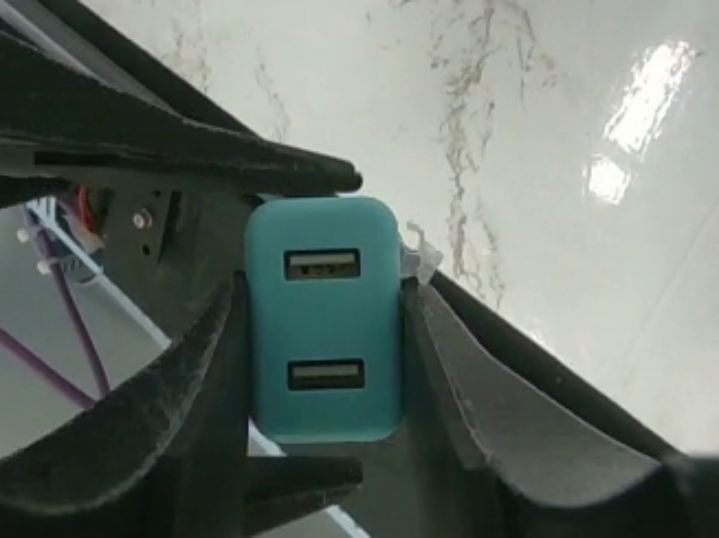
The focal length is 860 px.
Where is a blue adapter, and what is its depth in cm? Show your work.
Position in the image: (324, 255)
Edge pixels: (320, 199), (327, 443)
Size in pixels = sqrt((327 - 320)^2 + (443 - 199)^2) = 244 px
Actual size: about 3.9 cm
Distance = focal length * actual size / size in pixels = 860 * 3.9 / 244 = 13.7 cm
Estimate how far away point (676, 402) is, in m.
0.295
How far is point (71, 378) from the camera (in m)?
0.578
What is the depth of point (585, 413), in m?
0.322
